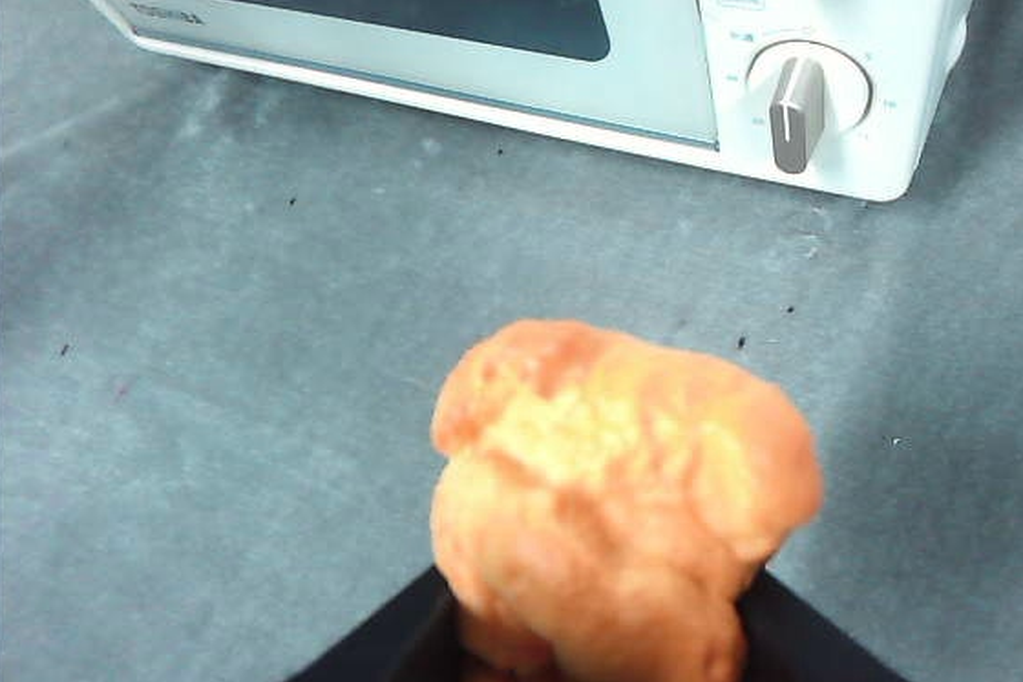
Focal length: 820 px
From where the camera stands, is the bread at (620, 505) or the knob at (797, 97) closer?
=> The bread.
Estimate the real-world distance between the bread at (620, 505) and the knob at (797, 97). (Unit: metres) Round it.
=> 0.16m.
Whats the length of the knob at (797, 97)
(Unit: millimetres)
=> 33mm.
